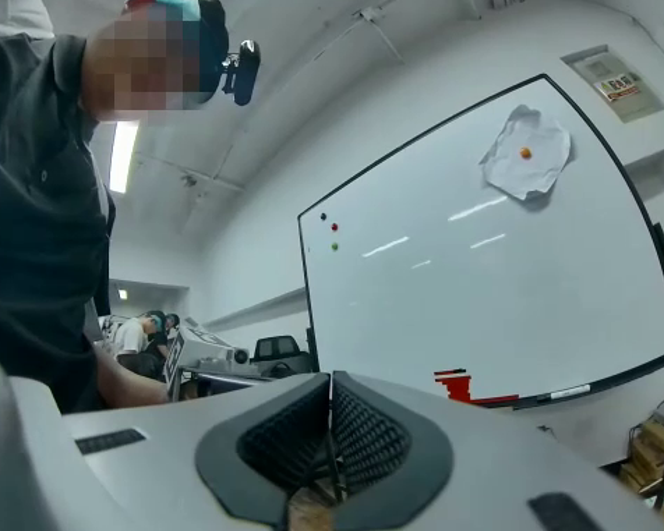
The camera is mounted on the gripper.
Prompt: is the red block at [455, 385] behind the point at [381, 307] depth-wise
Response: no

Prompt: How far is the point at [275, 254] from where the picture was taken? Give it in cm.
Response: 194.4

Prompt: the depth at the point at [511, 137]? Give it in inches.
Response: 18.0

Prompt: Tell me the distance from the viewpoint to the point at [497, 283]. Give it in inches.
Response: 18.8

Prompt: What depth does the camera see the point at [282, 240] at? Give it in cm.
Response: 190.1

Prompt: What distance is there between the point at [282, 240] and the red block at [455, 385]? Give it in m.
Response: 1.713

